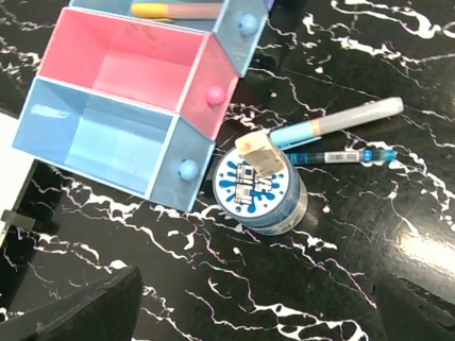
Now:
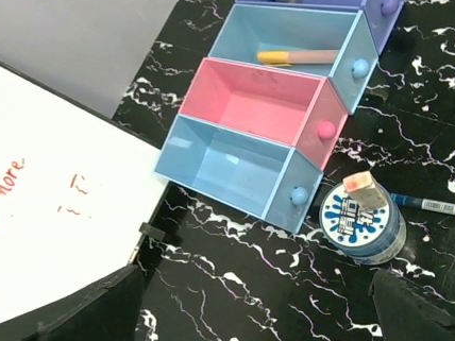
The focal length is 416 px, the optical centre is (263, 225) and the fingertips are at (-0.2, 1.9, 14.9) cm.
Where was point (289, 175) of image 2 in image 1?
[175, 147]
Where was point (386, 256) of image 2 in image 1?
[288, 224]
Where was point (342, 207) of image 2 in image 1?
[238, 174]
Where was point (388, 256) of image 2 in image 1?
[290, 224]
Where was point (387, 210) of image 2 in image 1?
[286, 175]
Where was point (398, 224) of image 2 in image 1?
[298, 190]
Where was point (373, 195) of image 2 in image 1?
[270, 158]
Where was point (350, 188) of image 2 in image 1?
[244, 150]
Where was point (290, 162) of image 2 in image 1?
[175, 131]
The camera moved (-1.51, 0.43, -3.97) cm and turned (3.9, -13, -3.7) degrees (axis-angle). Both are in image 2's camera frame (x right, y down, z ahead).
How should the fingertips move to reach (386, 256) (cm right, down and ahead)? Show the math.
Match in image 1: (288, 224)
Lens distortion: small
Without the rotation = (288, 224) rotated by (-3.9, 13, 3.7) degrees = (385, 258)
Shift in y = 258 − 256 = 2 px, too small to triangulate
Estimated depth ≈ 37.9 cm
Right of the camera = (x − centre x) × depth ÷ focal length = (386 − 263) × 37.9 ÷ 416 = 11.2 cm
Down from the camera = (y − centre y) × depth ÷ focal length = (256 − 225) × 37.9 ÷ 416 = 2.8 cm
Offset = (right, down, depth) − fingertips = (11.2, 2.8, 37.9) − (-0.2, 1.9, 14.9) = (11.4, 0.9, 23.0) cm
Between the fingers? no
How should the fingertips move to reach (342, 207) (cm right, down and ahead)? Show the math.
Match in image 1: (238, 174)
Lens distortion: small
Without the rotation = (238, 174) rotated by (-3.9, 13, 3.7) degrees = (335, 204)
Shift in x = 335 − 342 = -7 px, too small to triangulate
Estimated depth ≈ 35.9 cm
Right of the camera = (x − centre x) × depth ÷ focal length = (342 − 263) × 35.9 ÷ 416 = 6.8 cm
Down from the camera = (y − centre y) × depth ÷ focal length = (207 − 225) × 35.9 ÷ 416 = -1.6 cm
Offset = (right, down, depth) − fingertips = (6.8, -1.6, 35.9) − (-0.2, 1.9, 14.9) = (7.0, -3.5, 21.0) cm
Between the fingers? no
